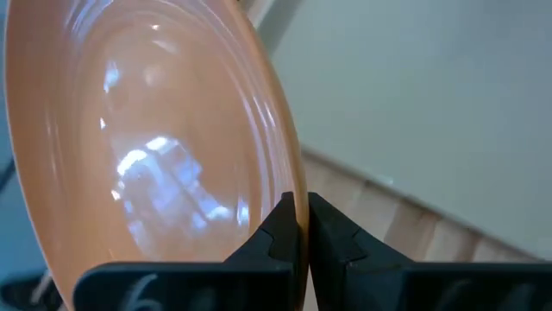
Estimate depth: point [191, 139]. 145 mm
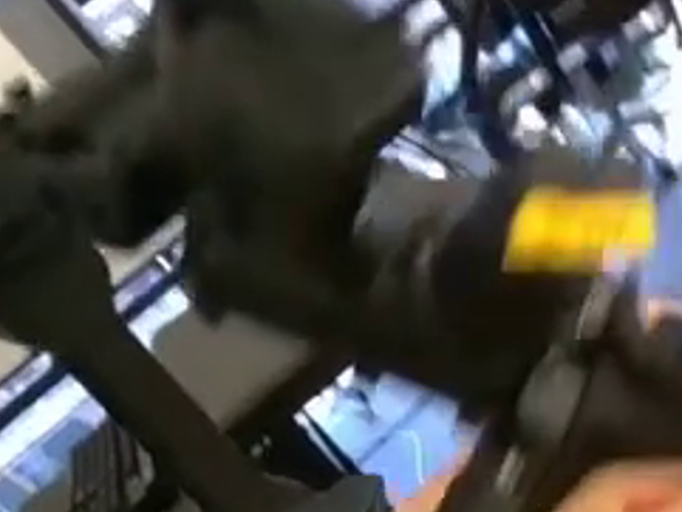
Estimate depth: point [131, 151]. 322 mm
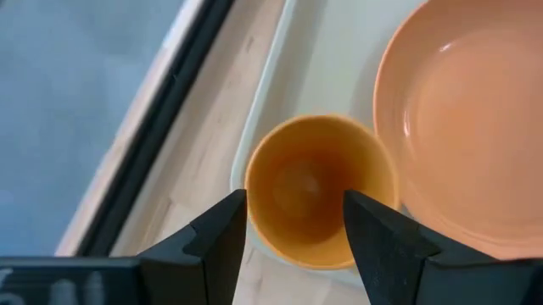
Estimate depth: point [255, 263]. 222 mm
